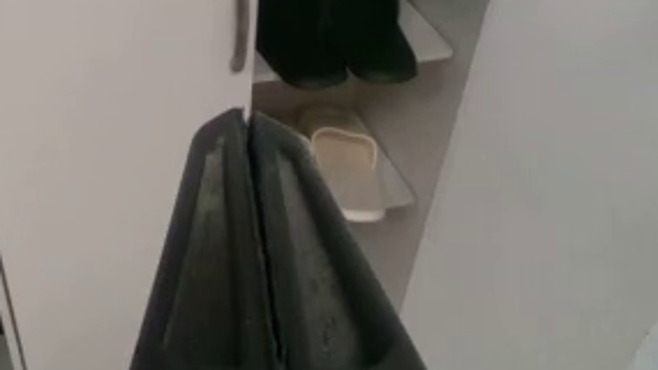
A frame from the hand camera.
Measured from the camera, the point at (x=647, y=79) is 0.661 metres away.
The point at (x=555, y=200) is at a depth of 0.765 metres.
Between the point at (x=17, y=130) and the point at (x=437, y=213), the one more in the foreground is the point at (x=17, y=130).
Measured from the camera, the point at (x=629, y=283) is 0.746 metres away.
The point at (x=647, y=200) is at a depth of 0.702 metres.
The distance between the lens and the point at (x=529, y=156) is 0.763 metres.
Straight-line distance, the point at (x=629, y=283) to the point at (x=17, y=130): 0.549 metres.
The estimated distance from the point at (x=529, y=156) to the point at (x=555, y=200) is 0.046 metres.
